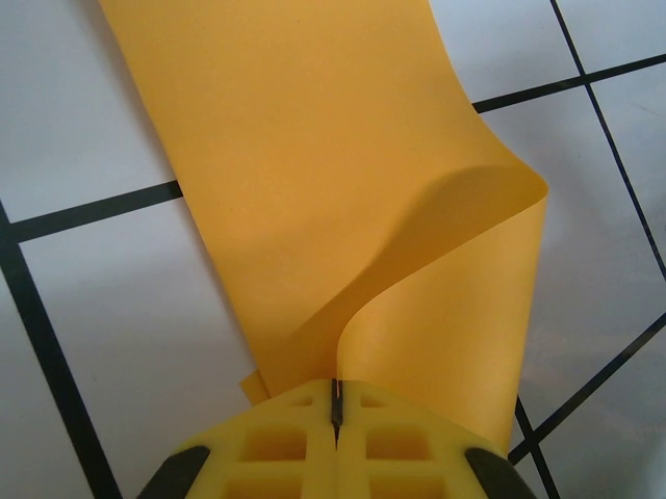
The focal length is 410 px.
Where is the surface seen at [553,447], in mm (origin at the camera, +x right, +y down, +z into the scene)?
(68, 60, 124)

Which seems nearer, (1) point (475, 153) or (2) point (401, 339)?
(2) point (401, 339)

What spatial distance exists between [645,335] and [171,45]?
0.607ft

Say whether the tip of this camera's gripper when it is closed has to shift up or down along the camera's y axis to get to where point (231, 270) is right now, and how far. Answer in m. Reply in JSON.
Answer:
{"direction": "up", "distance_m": 0.030}

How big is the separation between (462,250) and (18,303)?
3.89 inches

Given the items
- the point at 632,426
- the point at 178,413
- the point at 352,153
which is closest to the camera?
the point at 178,413

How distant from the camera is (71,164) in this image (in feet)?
0.270

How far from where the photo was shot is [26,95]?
0.081m

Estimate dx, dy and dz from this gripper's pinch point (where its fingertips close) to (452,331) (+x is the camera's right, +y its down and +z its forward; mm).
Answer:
(29, -14, 11)

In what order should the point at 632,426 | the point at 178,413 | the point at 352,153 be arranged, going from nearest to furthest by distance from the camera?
the point at 178,413 → the point at 352,153 → the point at 632,426

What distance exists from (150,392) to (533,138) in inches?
5.63

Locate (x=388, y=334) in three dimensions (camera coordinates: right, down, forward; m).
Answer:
(0.014, 0.020, 0.099)

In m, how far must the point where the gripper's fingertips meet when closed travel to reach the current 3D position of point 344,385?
0.009

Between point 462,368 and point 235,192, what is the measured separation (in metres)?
0.071

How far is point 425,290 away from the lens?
0.104 m

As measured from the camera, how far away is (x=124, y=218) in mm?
85

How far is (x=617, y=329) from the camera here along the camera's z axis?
147mm

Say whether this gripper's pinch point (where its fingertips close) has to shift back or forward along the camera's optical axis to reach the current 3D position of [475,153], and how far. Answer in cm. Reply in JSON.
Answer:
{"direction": "forward", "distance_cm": 3.4}

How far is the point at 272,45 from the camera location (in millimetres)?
105

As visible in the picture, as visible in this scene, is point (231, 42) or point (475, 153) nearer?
point (231, 42)

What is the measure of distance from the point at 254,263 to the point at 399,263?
0.038m

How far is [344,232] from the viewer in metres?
0.103

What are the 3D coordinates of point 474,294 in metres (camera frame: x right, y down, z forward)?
(0.037, 0.011, 0.108)

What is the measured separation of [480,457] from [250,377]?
0.050 metres

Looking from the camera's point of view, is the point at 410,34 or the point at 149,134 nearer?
the point at 149,134

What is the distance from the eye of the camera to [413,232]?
0.364ft

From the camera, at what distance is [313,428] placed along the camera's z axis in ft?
0.231
